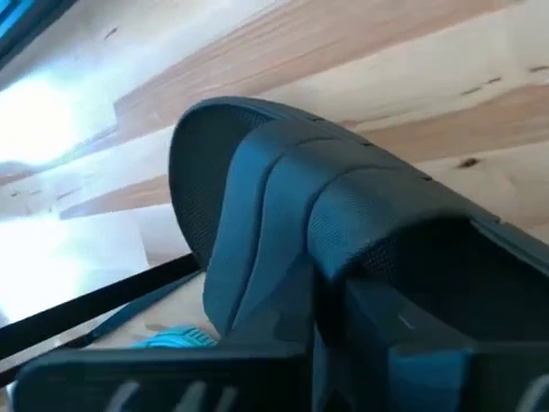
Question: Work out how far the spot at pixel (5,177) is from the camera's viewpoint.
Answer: It's 14.4 inches away.

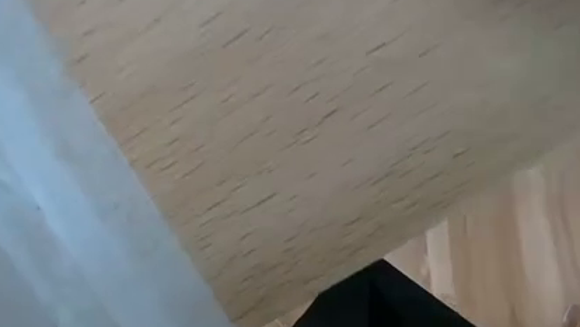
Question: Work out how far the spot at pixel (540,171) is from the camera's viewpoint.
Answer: It's 8.0 inches away.

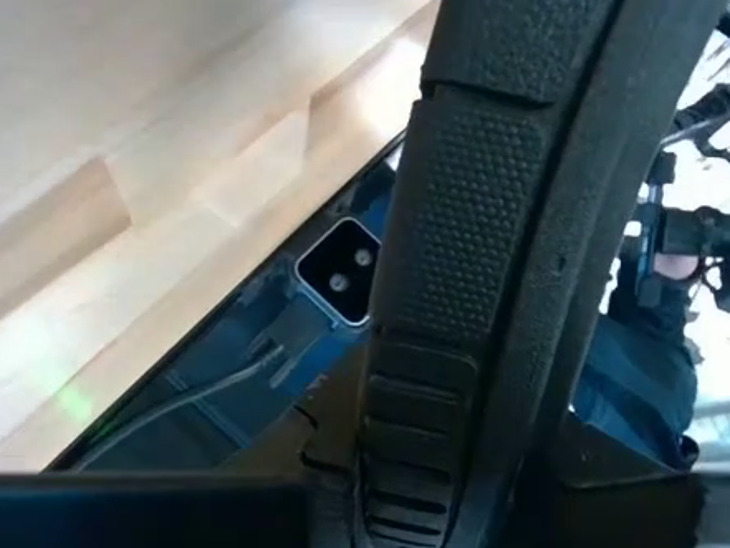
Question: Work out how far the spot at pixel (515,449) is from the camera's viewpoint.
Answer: It's 2.5 inches away.

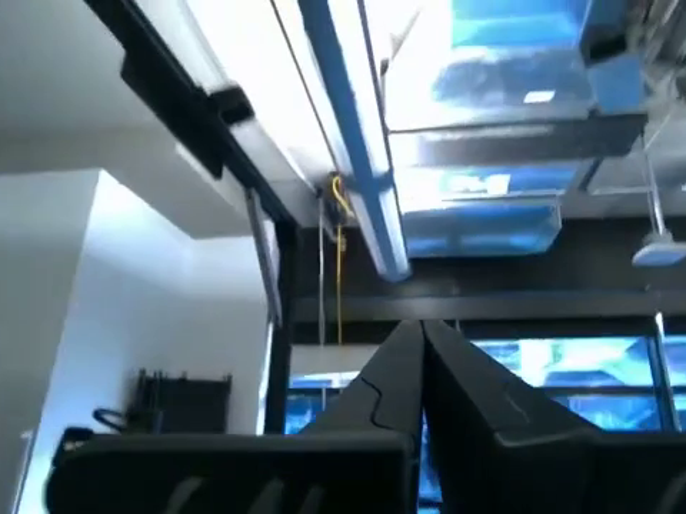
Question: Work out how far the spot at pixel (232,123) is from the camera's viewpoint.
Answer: It's 26.5 inches away.

